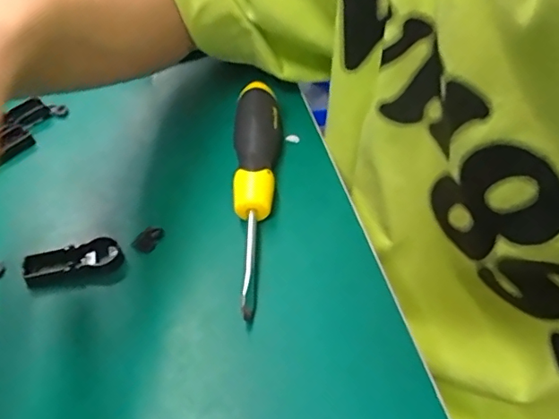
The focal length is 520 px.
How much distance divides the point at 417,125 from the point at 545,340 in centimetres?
14.4

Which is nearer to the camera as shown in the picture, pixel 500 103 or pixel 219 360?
pixel 500 103

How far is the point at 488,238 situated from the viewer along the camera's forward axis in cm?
28.7

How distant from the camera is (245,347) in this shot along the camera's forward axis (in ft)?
0.910

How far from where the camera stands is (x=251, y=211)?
31.9cm

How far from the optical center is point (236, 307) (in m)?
0.295

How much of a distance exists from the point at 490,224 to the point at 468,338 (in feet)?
0.320

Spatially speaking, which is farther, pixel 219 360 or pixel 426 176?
pixel 426 176

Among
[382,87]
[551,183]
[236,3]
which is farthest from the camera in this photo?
[236,3]

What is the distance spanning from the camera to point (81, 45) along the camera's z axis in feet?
0.800

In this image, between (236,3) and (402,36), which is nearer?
(402,36)

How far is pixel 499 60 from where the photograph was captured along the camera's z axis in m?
0.238

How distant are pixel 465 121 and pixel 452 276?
11.9 centimetres

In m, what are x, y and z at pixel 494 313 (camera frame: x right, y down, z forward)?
(0.134, 0.065, 0.326)

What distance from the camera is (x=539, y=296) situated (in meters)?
0.290

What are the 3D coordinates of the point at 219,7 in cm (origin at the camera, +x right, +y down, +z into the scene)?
(-3.9, -12.9, 33.5)

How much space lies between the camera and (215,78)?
44.8 centimetres

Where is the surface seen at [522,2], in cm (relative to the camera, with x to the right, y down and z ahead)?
(10.0, -8.5, 21.5)

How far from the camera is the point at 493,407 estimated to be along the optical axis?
0.356 metres

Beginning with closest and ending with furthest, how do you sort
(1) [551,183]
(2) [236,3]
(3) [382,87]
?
(1) [551,183] → (3) [382,87] → (2) [236,3]

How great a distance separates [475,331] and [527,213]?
0.370ft

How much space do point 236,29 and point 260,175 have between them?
10.7 centimetres

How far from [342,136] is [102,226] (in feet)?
0.570
